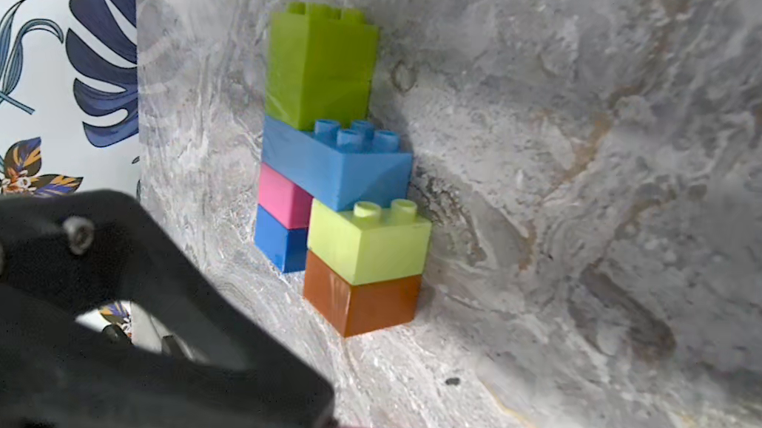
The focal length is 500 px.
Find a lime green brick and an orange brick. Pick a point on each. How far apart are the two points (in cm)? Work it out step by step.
Lime green brick: pixel (369, 242), depth ~ 16.2 cm
Orange brick: pixel (359, 307), depth ~ 17.0 cm
Gap across the image ~ 2.1 cm
Depth gap = 17.0 - 16.2 = 0.8 cm
Straight-line distance = sqrt(gap across the image**2 + depth gap**2) = sqrt(2.1**2 + 0.8**2) = 2.2 cm
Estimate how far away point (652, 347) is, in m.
0.114
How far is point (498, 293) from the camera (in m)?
0.151
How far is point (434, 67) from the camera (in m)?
0.167
